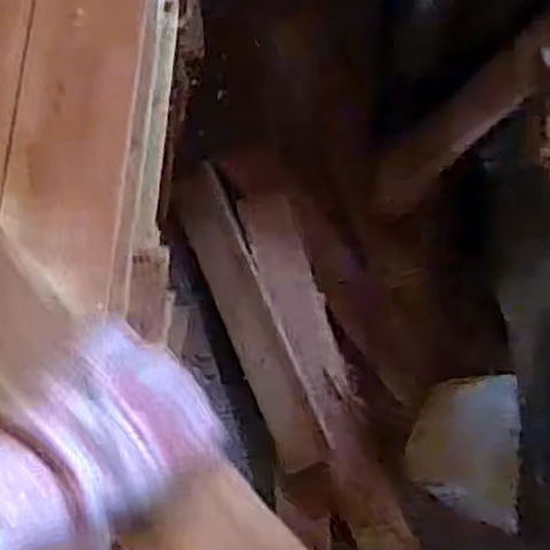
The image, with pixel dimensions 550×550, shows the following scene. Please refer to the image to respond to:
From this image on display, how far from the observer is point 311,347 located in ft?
4.220

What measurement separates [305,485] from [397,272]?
362 mm

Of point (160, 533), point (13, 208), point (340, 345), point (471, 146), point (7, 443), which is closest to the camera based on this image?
point (7, 443)

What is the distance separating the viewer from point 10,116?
559 millimetres

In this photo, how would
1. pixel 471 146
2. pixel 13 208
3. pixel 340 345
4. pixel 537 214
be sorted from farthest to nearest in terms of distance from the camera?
pixel 340 345 → pixel 471 146 → pixel 537 214 → pixel 13 208

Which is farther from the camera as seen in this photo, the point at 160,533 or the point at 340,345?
the point at 340,345

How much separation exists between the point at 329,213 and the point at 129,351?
3.154 ft

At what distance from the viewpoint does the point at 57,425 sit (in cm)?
42.8

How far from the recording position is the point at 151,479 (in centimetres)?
44.6

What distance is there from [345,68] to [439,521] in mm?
737

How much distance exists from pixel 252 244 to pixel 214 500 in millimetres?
860

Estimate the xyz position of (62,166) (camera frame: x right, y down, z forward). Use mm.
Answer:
(-148, -75, 562)

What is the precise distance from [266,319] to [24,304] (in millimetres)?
806

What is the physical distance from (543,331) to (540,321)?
0.013 m

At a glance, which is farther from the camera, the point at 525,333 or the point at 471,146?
the point at 471,146

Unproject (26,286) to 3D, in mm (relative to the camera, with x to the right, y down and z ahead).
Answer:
(-157, 7, 510)

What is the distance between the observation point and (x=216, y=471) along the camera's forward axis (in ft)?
1.619

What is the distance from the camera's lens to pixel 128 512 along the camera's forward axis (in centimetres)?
44.1

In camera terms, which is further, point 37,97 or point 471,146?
point 471,146

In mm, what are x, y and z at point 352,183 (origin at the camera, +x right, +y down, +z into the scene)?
(123, -147, 1361)

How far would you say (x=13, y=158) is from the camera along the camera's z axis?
55.5 centimetres

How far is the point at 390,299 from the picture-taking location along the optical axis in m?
1.352

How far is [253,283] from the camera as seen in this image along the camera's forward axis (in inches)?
52.18
